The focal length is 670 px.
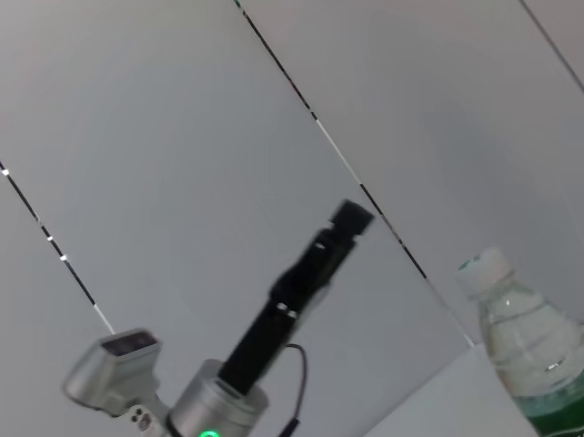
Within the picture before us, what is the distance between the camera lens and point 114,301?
867 mm

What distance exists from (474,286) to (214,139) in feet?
1.836

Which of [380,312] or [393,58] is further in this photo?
[380,312]

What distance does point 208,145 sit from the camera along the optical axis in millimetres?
917

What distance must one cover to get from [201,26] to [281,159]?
0.212 meters

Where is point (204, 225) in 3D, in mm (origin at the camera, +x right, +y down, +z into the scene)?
(-118, 10, 904)

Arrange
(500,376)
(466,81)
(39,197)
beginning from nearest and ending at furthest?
(500,376)
(466,81)
(39,197)

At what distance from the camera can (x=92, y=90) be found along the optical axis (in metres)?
0.892

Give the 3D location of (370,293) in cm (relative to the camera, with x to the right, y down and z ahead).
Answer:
(11.0, 10.5, 94.2)

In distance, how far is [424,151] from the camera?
826mm

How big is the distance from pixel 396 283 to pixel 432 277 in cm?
5.1

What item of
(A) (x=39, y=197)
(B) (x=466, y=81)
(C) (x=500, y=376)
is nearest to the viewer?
(C) (x=500, y=376)

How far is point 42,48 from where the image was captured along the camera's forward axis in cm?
88.3

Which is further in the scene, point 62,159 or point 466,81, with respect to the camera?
point 62,159

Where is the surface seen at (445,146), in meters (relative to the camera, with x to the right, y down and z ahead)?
(0.179, -0.083, 0.792)

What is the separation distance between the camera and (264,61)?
3.100ft

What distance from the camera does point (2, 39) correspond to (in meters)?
0.873

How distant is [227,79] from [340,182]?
8.35 inches

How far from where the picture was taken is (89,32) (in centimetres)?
89.9

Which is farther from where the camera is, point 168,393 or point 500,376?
point 168,393

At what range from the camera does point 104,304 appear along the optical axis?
863 mm

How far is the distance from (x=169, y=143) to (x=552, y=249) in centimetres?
49.6

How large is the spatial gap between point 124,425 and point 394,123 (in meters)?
0.510
